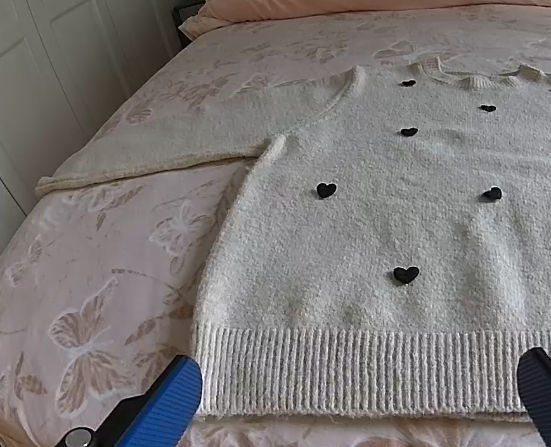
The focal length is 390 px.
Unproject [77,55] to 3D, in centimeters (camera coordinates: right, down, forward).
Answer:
(-76.2, -61.0, 121.4)

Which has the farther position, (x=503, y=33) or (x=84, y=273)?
(x=503, y=33)

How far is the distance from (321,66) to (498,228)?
1.474ft

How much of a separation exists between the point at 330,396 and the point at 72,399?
0.723 ft

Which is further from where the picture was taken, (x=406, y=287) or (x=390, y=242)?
(x=390, y=242)

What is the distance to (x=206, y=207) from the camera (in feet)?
1.349

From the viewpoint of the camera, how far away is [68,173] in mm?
558

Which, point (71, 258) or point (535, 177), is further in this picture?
point (71, 258)

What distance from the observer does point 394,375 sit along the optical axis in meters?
0.224

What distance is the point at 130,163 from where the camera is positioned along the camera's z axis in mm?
520

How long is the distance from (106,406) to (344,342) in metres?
0.196

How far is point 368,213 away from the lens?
33.9 cm

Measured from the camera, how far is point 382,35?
0.704 m

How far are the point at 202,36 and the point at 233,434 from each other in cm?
99.5

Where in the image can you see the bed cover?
(92, 272)

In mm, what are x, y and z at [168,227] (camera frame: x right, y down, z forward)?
(-113, 3, 400)

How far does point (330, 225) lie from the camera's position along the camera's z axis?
1.118 feet

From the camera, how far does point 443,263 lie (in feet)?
0.915

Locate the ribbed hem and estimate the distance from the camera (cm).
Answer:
[459,368], 21.3 cm

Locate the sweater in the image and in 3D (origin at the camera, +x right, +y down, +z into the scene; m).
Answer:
(459,234), at (0.149, 0.008, 0.294)
